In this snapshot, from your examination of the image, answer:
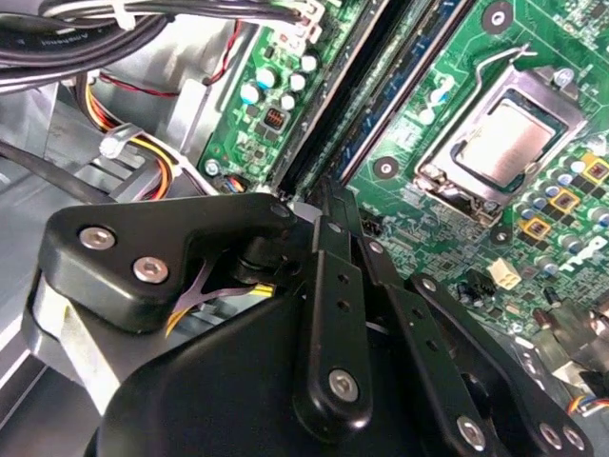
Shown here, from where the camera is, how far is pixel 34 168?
0.393 feet

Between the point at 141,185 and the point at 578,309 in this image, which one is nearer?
the point at 141,185

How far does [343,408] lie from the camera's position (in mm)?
61

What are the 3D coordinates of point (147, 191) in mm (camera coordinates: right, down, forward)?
(-67, -14, 162)

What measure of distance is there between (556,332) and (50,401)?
0.267 meters

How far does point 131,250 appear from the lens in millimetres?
76

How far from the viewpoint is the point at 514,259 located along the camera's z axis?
207mm

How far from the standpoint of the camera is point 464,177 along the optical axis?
0.585ft

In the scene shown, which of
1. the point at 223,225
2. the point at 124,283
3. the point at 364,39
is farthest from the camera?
the point at 364,39

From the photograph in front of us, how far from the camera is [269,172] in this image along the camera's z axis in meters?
0.186

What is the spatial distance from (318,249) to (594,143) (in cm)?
15.0

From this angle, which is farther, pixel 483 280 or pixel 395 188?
pixel 483 280

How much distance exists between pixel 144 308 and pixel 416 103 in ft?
0.471

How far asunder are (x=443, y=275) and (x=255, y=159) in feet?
0.407

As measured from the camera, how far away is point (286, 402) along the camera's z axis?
65 mm

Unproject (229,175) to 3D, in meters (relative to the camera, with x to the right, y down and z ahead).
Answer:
(-0.036, -0.025, 0.188)

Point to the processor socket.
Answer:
(504,143)

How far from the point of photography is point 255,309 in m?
0.083
